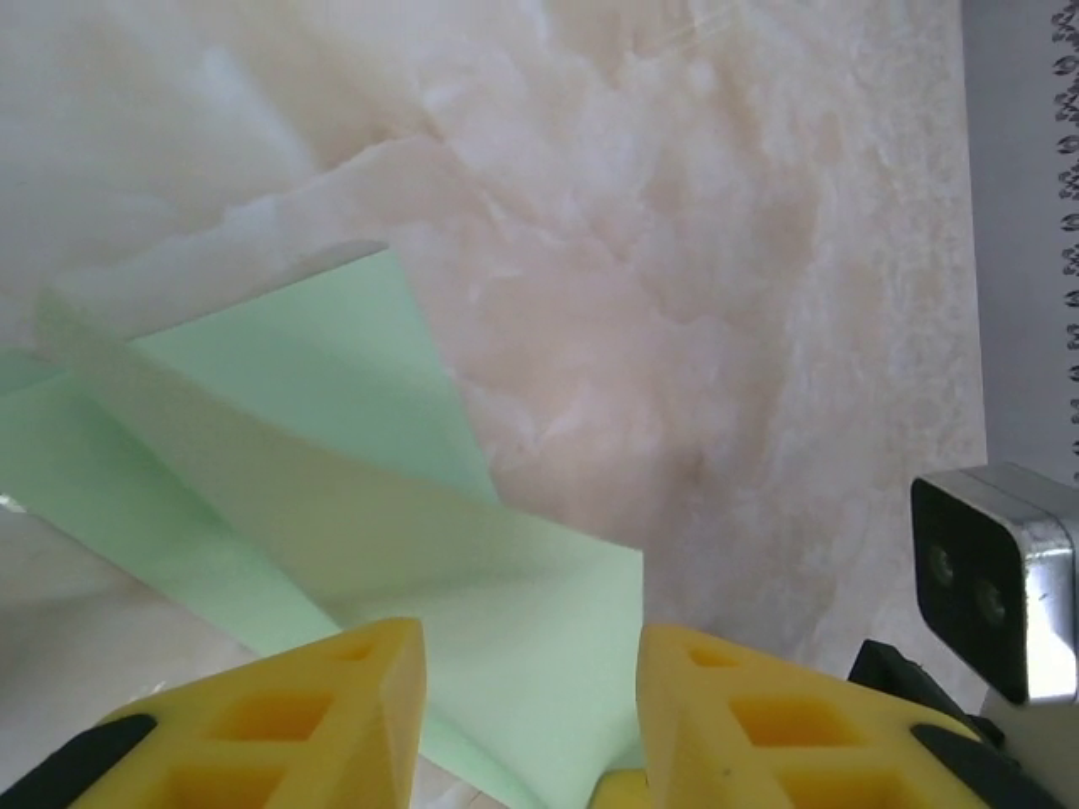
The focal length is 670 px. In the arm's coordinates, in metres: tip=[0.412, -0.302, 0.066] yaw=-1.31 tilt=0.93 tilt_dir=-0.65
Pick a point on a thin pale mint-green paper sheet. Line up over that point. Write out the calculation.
Thin pale mint-green paper sheet: pixel (282, 422)
Going straight down, the gripper lands at: (352, 598)
Offset right in the image ≈ -0.014 m
Offset up in the image ≈ 0.033 m
Image right, in the arm's axes = (cos(yaw), sin(yaw)) = (cos(-1.31), sin(-1.31)) = (0.258, -0.966)
Image up, in the arm's axes = (-sin(yaw), cos(yaw)) = (0.966, 0.258)
Move = offset right · image right + offset up · image up = -0.014 · (0.258, -0.966) + 0.033 · (0.966, 0.258) = (0.028, 0.022) m
Target = tip + move = (0.412, -0.302) + (0.028, 0.022) = (0.440, -0.280) m
Distance to move = √(0.028² + 0.022²) = 0.036 m
Lined up already (within 0.02 m)? 0.036 ≥ 0.02, so no
